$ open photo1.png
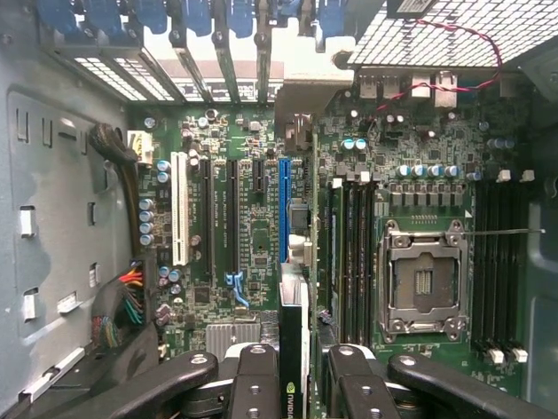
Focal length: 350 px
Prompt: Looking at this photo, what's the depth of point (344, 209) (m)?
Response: 0.280 metres

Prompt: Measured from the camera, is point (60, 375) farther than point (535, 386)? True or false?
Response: false

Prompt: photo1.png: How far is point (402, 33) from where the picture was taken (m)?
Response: 0.196 metres

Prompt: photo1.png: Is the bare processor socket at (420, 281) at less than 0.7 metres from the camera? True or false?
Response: true

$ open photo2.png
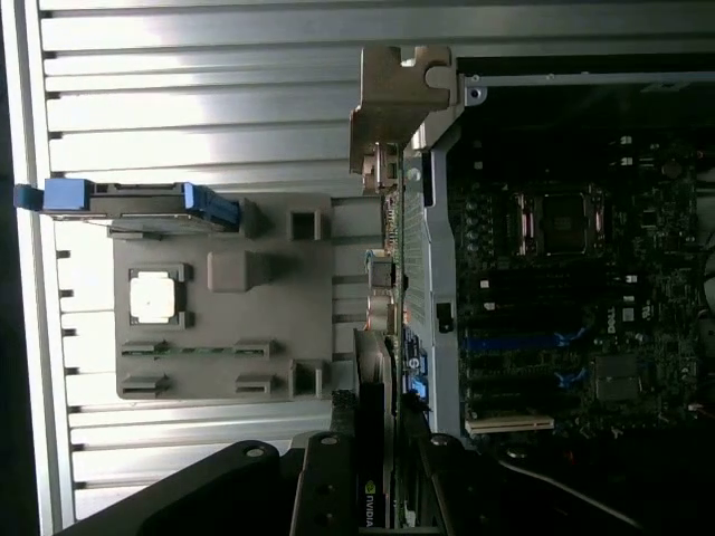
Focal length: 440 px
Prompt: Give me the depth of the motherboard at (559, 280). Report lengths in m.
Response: 0.439 metres

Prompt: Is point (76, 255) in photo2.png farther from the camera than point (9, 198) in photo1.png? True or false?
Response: true

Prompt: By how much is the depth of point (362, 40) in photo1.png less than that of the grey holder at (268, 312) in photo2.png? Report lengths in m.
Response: 0.243 metres

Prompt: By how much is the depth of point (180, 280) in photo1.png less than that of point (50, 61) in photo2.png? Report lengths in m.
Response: 0.164 metres

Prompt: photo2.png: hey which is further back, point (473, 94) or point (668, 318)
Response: point (668, 318)

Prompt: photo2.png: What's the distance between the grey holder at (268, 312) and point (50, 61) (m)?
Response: 0.338 metres

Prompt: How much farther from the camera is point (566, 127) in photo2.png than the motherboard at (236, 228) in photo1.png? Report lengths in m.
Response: 0.149 metres

